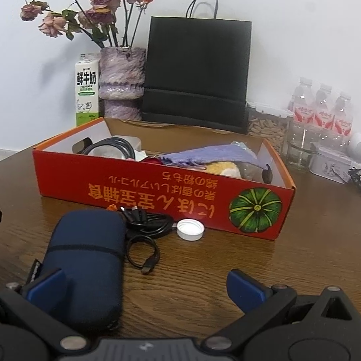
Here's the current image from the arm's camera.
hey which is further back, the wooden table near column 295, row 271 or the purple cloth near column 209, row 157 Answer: the purple cloth
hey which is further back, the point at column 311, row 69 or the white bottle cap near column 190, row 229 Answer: the point at column 311, row 69
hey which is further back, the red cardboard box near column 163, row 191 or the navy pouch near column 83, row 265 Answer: the red cardboard box
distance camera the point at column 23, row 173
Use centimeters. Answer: 38.6 cm
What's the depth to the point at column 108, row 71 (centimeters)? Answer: 59.1 cm
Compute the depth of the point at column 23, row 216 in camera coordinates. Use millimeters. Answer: 267 mm
